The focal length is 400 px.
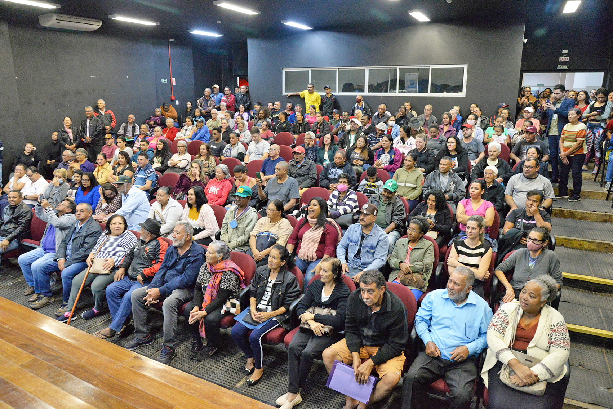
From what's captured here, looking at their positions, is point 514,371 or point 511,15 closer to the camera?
point 514,371

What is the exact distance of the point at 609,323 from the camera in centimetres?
340

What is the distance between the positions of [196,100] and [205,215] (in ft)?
33.8

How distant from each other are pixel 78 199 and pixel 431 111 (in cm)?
682

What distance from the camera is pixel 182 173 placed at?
5871 mm

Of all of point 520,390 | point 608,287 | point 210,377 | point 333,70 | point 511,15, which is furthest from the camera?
point 333,70

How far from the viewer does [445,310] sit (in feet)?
9.16

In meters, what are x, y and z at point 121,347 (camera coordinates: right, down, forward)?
(-1.57, 1.22, 3.39)

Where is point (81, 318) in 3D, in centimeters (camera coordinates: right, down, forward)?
(-231, 117, 410)

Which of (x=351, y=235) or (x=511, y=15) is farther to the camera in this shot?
(x=511, y=15)

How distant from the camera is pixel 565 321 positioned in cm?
351

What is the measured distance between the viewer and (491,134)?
22.9ft

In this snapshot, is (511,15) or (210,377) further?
(511,15)

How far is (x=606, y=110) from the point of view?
6.39m

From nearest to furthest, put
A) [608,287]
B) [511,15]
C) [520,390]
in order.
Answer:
[520,390] → [608,287] → [511,15]

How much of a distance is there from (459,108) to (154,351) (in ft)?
27.2

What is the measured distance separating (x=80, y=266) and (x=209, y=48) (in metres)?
12.1

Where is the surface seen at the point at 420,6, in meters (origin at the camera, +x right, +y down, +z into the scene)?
(2.20, -3.83, 7.72)

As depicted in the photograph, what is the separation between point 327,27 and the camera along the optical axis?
10.4 m

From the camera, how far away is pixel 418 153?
5.89m

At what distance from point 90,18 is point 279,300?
9.24 metres

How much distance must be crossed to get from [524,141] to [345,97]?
18.2 feet

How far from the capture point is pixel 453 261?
353 centimetres
